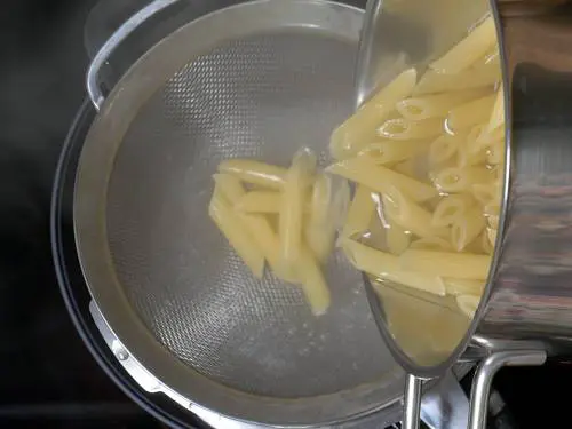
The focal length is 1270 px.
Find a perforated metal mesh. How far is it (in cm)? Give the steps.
Position in the image: (193, 249)
Edges: (221, 47), (255, 394)
Apparent size = √((255 - 221)² + (394 - 47)²) = 349 px
True size ≈ 16.5 cm
Distance = focal length × true size / apparent size = 1270 × 16.5 / 349 = 60.0 cm
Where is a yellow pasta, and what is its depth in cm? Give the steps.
Position in the image: (294, 206)
Edges: (285, 269), (302, 150)
Apparent size = √((302 - 285)² + (269 - 150)²) = 120 px
True size ≈ 5.5 cm
Distance = focal length × true size / apparent size = 1270 × 5.5 / 120 = 58.2 cm
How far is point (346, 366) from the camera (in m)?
0.583
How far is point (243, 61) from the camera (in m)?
0.611
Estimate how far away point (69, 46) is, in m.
0.624
